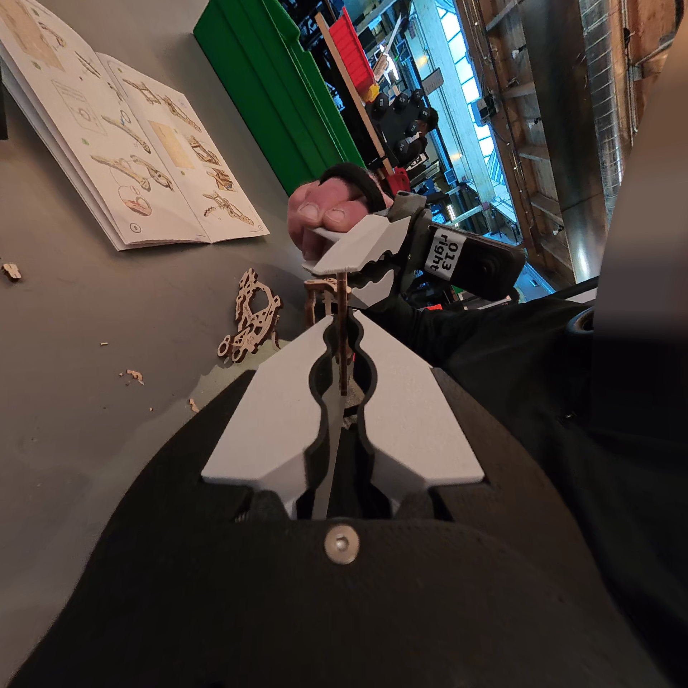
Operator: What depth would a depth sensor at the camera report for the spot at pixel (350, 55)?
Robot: 139.3 centimeters
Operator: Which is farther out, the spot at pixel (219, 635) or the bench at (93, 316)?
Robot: the bench at (93, 316)
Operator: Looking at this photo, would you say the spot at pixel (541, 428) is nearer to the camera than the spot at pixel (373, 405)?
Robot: nope
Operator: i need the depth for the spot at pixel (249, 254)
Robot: 30.8 centimeters
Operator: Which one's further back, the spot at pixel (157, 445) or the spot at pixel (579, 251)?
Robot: the spot at pixel (579, 251)
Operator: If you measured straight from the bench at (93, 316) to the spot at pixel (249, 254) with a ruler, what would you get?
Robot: 17.3 centimeters
